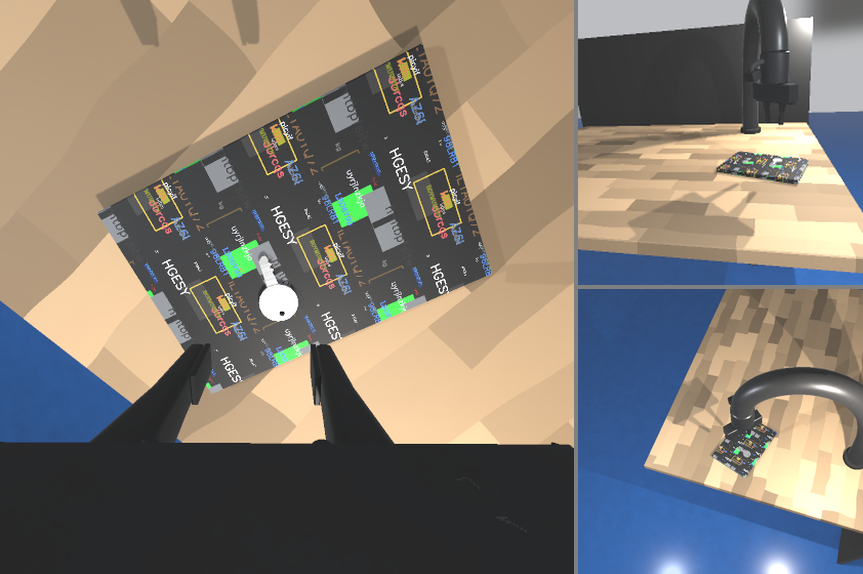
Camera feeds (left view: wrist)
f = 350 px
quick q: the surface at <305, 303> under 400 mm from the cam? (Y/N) Y
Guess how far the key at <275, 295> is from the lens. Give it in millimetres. 247 mm
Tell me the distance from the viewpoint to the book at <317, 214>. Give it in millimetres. 234 mm
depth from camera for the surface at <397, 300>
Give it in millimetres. 253 mm
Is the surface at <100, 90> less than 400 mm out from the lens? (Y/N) Y
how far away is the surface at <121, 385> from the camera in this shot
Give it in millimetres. 285 mm
